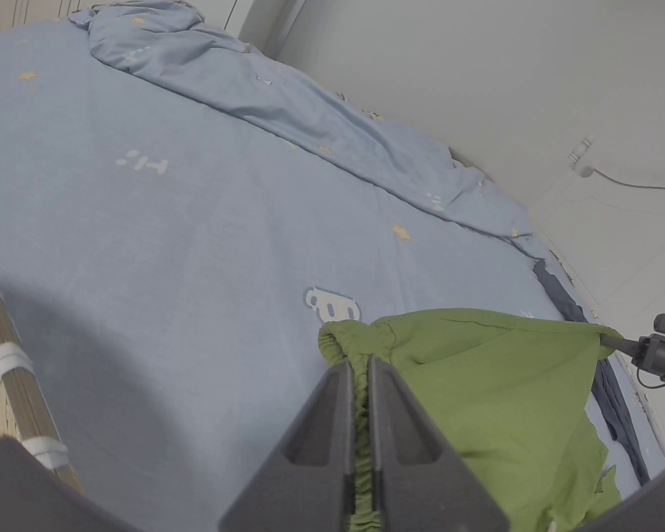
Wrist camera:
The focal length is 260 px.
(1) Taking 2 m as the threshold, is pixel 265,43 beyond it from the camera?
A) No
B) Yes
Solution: A
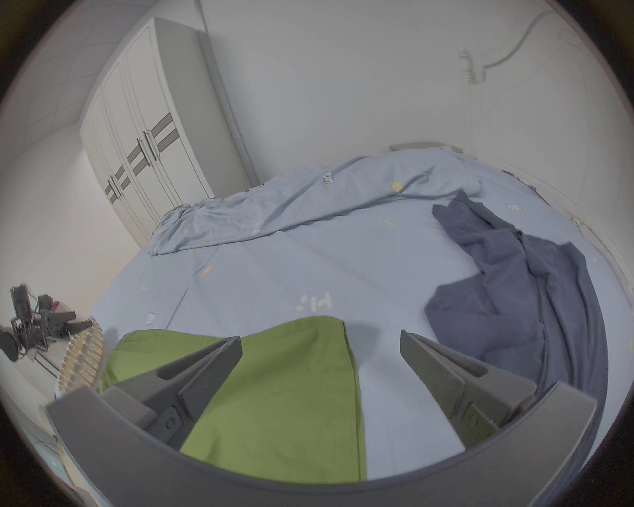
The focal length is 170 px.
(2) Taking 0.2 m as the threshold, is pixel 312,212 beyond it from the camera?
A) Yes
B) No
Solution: A
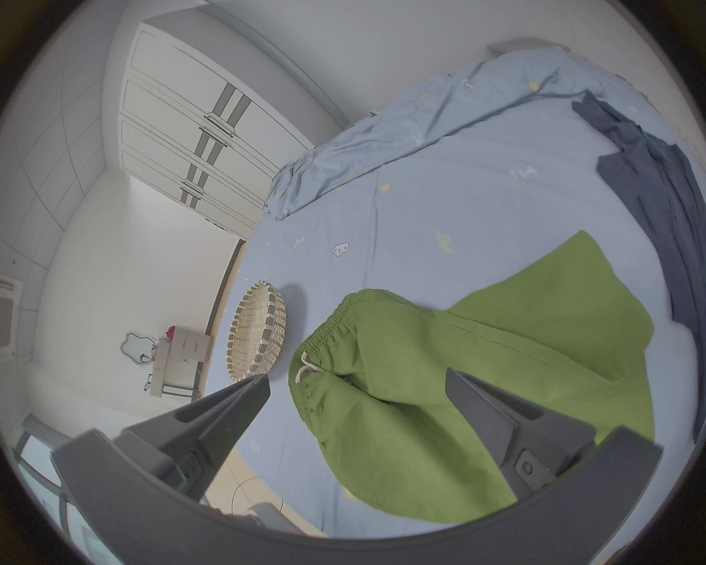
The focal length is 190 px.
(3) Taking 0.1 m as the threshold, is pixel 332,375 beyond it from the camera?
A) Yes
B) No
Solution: A
